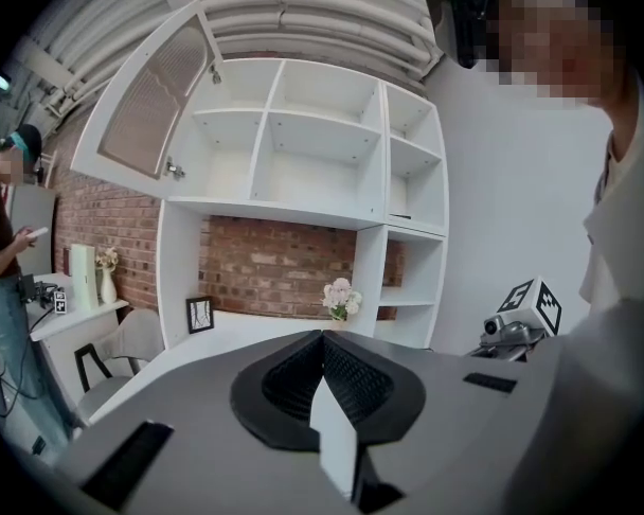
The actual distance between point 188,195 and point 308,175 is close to 49 cm.
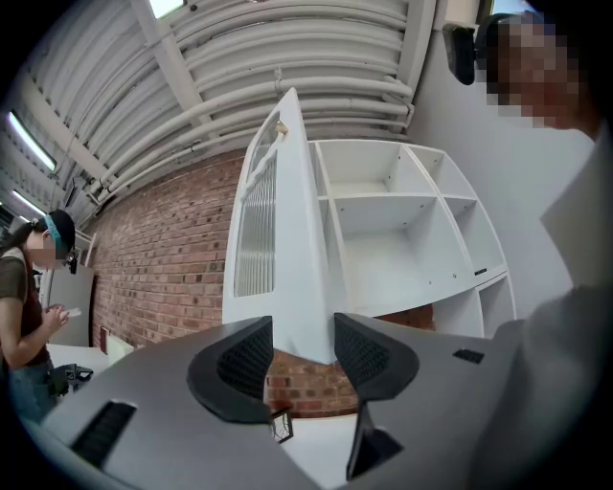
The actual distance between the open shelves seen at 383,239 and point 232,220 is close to 60 cm.
